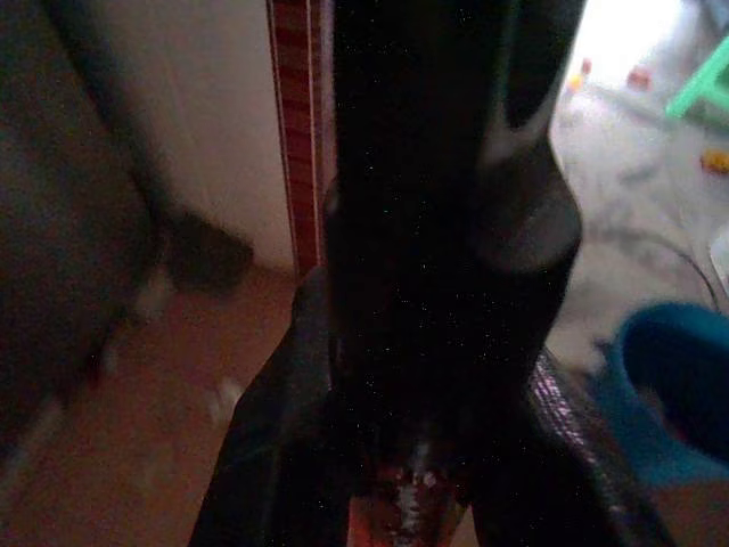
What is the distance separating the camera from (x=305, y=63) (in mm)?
593

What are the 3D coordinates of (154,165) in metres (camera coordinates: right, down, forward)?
(-0.412, -0.206, 0.896)

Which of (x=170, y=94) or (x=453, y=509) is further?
(x=170, y=94)

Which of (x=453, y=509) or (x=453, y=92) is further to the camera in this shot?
(x=453, y=509)

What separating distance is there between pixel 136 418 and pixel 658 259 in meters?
1.20

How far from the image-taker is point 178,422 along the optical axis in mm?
832

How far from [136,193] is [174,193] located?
10.4 cm

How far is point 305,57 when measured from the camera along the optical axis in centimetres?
58.7

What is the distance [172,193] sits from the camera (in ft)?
3.11

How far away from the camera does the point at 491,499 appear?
6.6 cm

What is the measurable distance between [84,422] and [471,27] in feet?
3.22

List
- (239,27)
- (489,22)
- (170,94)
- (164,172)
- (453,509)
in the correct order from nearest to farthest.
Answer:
(489,22) < (453,509) < (239,27) < (170,94) < (164,172)

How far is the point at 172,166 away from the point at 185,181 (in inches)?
1.46

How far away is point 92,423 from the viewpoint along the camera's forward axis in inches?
32.65

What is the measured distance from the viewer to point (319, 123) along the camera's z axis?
2.175ft

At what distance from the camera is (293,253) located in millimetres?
958

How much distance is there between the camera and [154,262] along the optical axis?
37.32 inches

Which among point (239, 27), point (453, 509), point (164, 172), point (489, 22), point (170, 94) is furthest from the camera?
point (164, 172)

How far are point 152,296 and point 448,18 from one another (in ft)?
3.25

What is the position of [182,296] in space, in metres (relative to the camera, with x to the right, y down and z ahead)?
(-0.386, 0.050, 0.971)

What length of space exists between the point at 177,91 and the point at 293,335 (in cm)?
77.5

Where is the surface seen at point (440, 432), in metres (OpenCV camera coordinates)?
(0.009, 0.021, 0.061)

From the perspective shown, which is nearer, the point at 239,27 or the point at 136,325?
the point at 239,27
